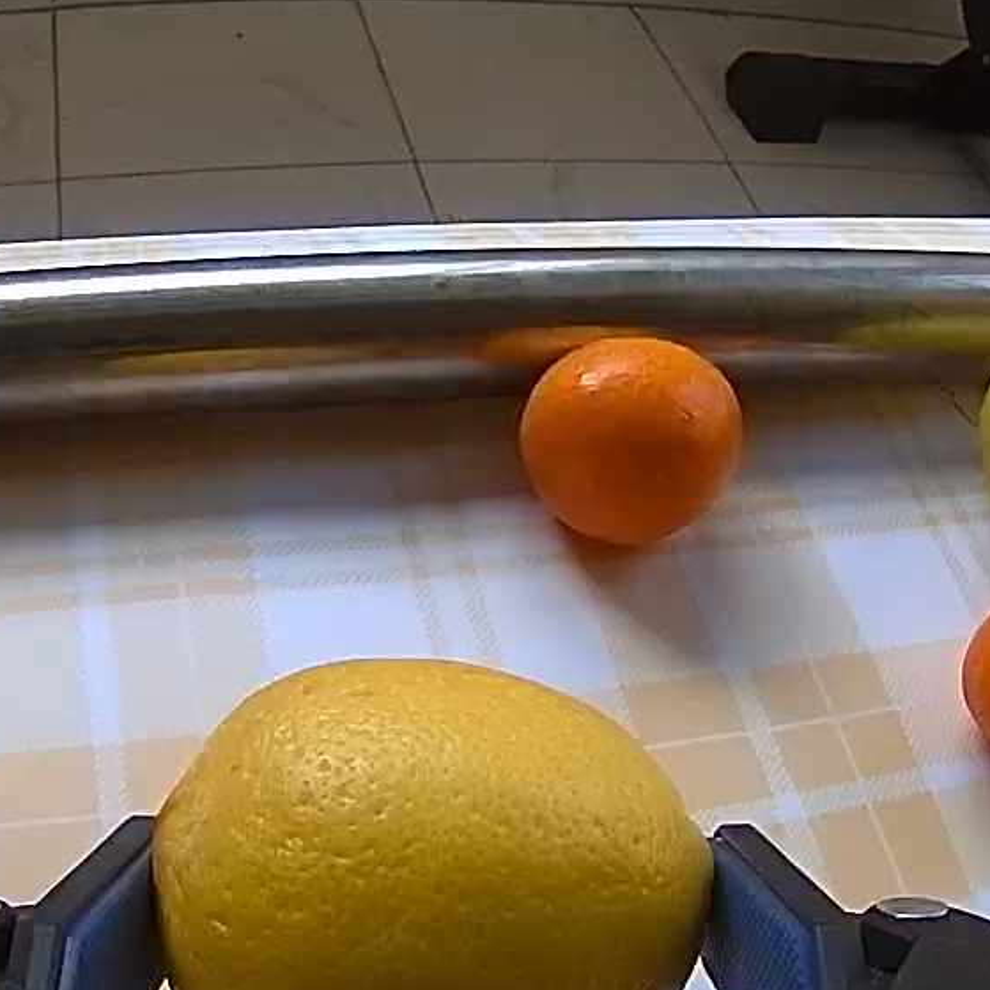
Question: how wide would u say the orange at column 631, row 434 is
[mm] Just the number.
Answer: 37

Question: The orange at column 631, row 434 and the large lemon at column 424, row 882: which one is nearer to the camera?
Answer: large lemon

